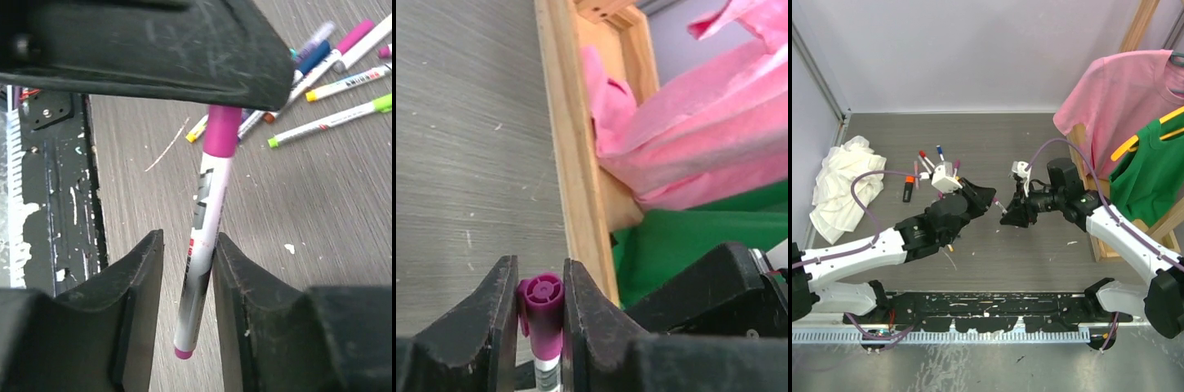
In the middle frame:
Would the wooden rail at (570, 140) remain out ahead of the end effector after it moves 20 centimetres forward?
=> Yep.
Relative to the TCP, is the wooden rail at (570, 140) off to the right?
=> Yep.
